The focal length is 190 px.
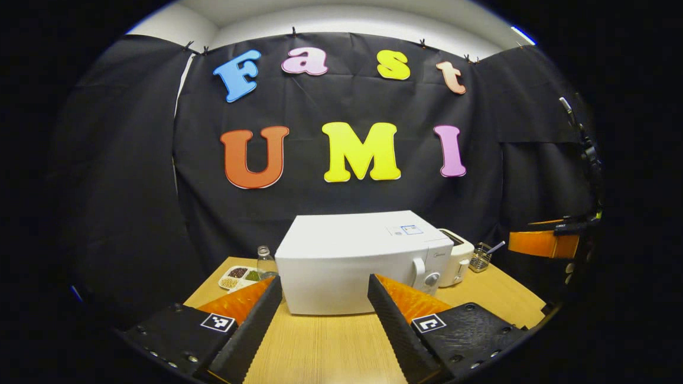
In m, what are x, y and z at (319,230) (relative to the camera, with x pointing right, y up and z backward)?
(-0.056, -0.110, -0.467)

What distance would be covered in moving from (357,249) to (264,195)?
52.1 centimetres

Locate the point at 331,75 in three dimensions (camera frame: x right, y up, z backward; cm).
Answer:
(-3.8, 61.9, -73.0)

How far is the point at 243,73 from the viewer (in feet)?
2.100

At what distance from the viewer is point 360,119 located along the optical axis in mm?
779

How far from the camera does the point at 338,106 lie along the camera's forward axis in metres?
0.758

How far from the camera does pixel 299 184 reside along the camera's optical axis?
29.91 inches

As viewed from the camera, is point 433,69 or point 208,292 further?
point 433,69

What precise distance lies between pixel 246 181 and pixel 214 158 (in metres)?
0.195

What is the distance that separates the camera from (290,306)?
37.4 cm

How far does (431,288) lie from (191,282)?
39.33 inches

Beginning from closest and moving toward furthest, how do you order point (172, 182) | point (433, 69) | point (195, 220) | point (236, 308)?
1. point (236, 308)
2. point (172, 182)
3. point (195, 220)
4. point (433, 69)

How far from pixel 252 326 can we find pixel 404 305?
89mm

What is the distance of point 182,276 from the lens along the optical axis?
0.557m

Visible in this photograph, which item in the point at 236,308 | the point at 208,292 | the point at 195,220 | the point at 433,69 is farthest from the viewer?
the point at 433,69

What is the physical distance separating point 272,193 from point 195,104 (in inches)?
25.29

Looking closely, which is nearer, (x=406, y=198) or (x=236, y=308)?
(x=236, y=308)

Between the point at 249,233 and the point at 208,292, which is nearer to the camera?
the point at 208,292

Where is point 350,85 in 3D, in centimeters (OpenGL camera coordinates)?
(5.1, 56.5, -75.2)

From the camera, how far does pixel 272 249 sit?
749 mm

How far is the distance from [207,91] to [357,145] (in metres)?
0.794

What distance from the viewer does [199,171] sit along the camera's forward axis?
0.651 m

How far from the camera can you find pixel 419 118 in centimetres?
79.2
